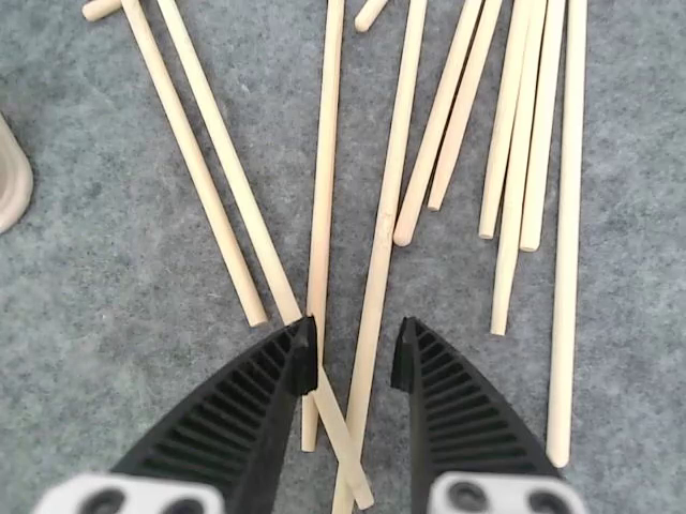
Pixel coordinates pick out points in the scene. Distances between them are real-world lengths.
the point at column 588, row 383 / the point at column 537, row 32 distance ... 114 millimeters
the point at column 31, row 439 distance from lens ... 146 millimeters
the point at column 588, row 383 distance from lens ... 141 millimeters
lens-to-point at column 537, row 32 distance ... 161 millimeters
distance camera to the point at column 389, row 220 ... 150 millimeters
